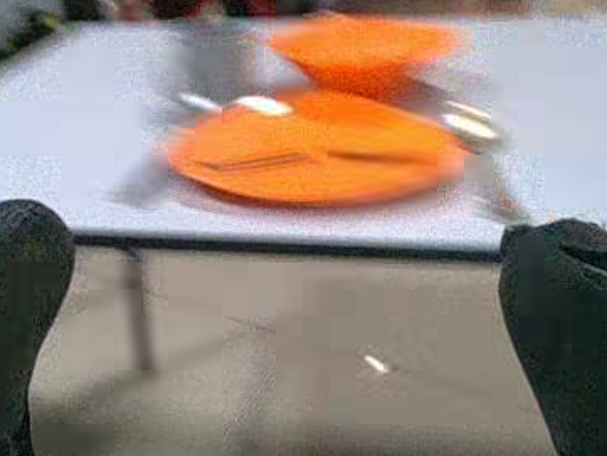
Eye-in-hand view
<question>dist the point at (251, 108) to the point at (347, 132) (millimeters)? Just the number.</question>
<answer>100</answer>
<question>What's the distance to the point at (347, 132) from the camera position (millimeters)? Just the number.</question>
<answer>603</answer>
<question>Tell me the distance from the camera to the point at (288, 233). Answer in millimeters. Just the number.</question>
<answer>462</answer>
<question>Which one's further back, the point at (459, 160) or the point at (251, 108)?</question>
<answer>point at (251, 108)</answer>
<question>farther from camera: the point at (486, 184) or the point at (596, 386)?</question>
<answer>point at (486, 184)</answer>
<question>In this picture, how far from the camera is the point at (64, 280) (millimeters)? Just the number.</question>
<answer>97</answer>
